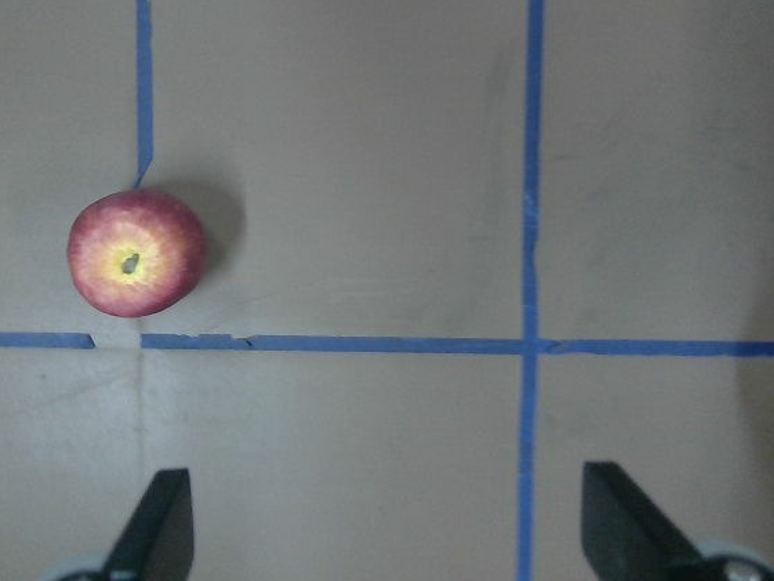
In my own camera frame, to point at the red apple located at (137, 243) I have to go up.
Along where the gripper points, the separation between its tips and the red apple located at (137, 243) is 20cm.
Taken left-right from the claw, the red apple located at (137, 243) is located 12cm to the left.
